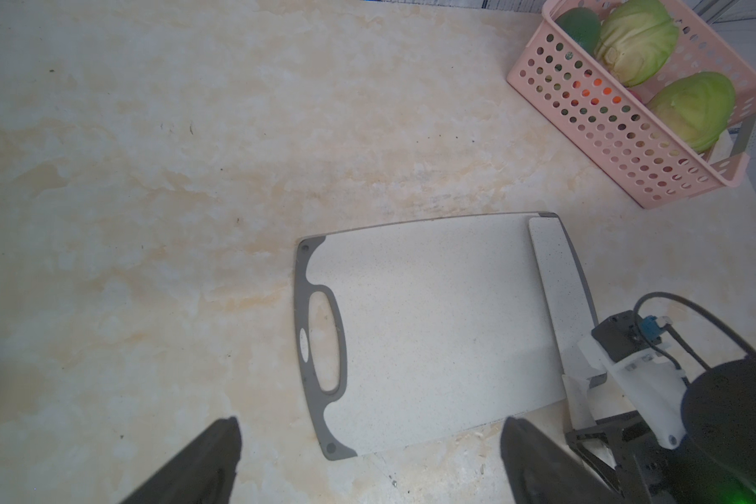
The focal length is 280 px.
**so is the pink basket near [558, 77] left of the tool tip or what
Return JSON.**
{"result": false}

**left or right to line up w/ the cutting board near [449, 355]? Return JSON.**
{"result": "right"}

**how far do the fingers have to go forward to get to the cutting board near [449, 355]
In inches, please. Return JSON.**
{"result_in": 6.0}

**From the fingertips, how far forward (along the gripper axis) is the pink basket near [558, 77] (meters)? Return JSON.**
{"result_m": 0.340}

